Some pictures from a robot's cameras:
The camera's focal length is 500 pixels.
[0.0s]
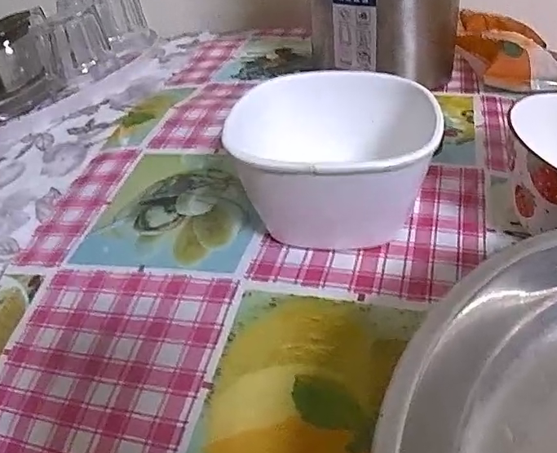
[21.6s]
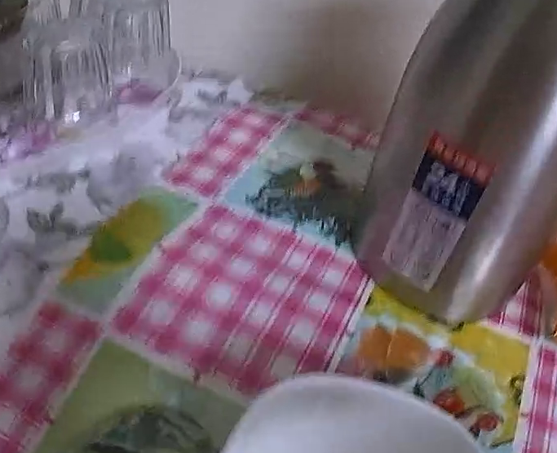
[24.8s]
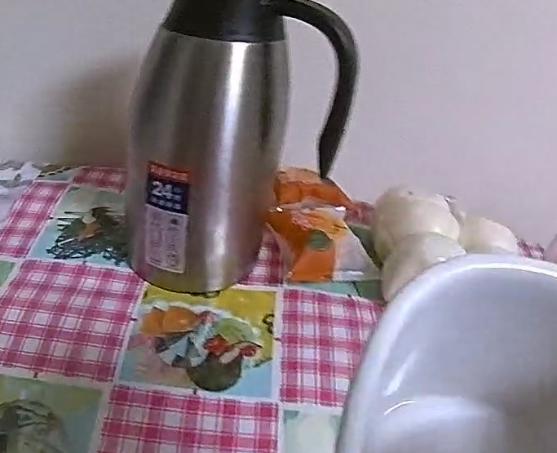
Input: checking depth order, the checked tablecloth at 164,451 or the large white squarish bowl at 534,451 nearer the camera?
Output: The large white squarish bowl, I think.
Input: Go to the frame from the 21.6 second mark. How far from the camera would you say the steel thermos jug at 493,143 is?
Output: 22.9 centimeters, roughly.
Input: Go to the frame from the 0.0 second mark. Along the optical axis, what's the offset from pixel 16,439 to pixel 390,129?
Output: It's 9.2 centimeters farther away.
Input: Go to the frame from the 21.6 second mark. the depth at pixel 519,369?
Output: It's roughly 28.6 centimeters from the lens.
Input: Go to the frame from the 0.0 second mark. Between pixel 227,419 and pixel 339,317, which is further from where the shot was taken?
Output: Probably pixel 339,317.
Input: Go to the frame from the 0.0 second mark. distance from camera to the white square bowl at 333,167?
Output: It's 22.1 centimeters away.
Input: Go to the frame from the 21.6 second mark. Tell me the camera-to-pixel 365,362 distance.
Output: Its depth is about 27.6 centimeters.
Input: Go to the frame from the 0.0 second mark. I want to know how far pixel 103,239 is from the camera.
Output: Estimated at 30.8 centimeters.
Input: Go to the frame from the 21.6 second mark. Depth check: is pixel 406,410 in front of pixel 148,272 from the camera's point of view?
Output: Yes.
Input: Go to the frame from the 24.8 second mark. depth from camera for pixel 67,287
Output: It's 41.1 centimeters away.
